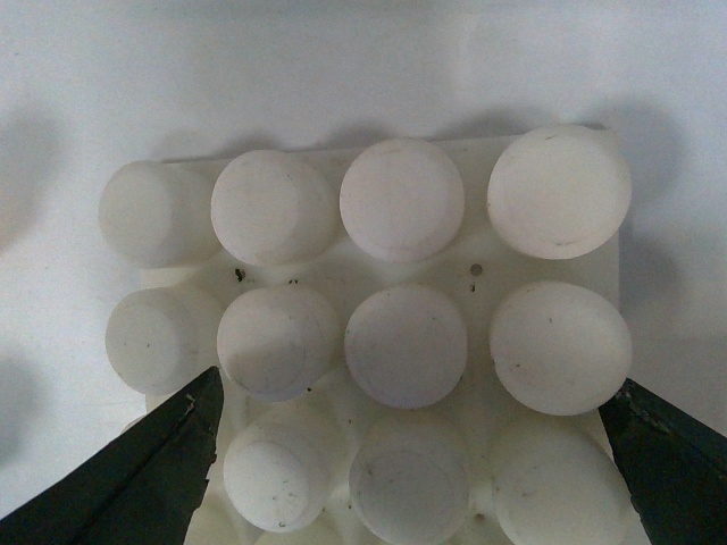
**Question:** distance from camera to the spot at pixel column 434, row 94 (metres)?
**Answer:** Maybe 0.104 metres.

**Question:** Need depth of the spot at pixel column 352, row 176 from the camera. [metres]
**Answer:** About 0.086 metres from the camera.

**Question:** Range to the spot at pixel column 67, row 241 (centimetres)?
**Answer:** Its depth is about 13.3 centimetres.

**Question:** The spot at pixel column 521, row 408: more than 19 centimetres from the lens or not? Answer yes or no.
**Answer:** no

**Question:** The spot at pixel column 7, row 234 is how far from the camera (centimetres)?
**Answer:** Around 13.8 centimetres.

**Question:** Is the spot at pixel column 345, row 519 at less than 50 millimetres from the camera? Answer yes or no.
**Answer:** no

